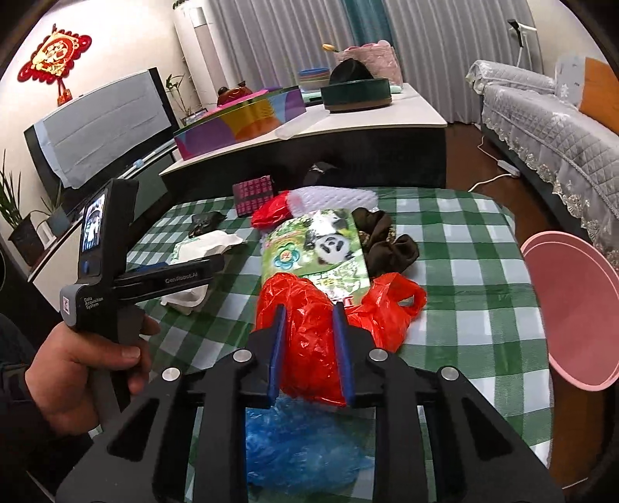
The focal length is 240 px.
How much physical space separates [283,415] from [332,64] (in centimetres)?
225.3

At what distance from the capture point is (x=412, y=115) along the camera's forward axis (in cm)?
28.6

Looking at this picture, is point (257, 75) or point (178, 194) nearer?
point (178, 194)

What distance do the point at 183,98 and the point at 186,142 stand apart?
1.662 meters

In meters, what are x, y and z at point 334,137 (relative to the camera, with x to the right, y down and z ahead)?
(0.035, -0.162, 0.300)

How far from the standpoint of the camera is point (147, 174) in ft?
3.777

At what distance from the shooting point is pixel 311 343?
10.1 centimetres

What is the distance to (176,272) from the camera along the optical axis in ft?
0.540

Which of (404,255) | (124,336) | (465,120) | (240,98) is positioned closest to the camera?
(124,336)

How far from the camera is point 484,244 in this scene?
20.5 cm

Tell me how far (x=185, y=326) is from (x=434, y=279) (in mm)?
263

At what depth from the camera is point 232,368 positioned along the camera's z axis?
0.220 ft

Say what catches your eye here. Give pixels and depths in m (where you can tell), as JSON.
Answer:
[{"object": "pink basin", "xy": [572, 313]}, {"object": "crumpled red plastic bag", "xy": [305, 309], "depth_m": 0.115}, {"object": "blue plastic bag", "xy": [302, 444], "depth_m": 0.123}]

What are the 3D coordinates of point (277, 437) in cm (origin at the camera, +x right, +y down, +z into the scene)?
(-2.2, 12.9, 13.0)

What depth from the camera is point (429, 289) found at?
19.1cm

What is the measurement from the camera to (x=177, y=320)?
0.792 feet

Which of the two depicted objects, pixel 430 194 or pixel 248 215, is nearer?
pixel 430 194

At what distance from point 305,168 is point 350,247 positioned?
19.6 centimetres
